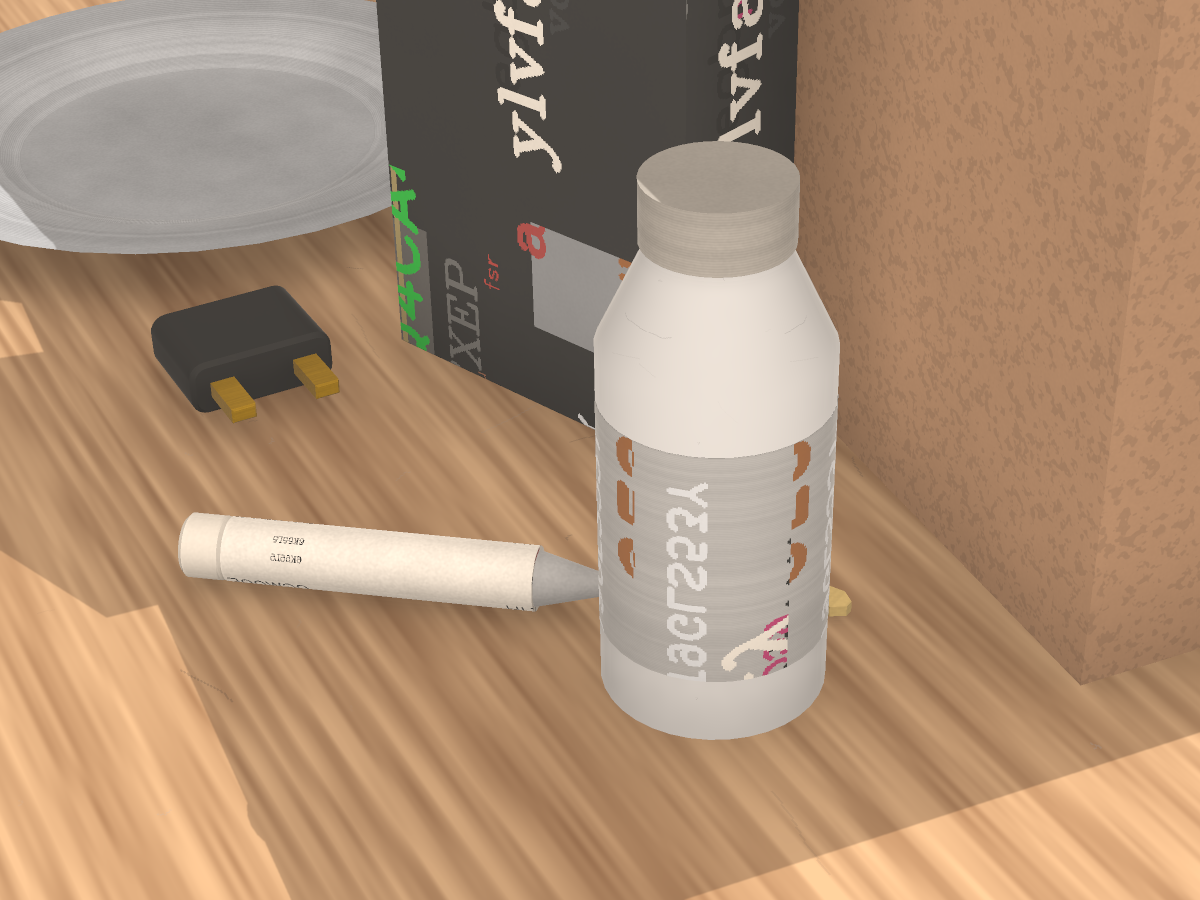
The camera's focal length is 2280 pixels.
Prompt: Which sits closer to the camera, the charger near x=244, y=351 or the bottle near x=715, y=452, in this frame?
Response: bottle

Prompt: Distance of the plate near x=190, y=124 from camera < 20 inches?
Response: No.

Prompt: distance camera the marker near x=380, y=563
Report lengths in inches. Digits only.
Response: 19.5

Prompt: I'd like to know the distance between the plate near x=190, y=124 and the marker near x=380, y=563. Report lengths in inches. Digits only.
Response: 10.1

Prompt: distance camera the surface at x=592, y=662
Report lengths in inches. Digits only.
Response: 19.0

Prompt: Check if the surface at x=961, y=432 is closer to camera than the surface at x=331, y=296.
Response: Yes.

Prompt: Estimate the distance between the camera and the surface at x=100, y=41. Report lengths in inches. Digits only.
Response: 29.2

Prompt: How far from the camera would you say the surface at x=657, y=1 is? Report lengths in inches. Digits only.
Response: 19.1

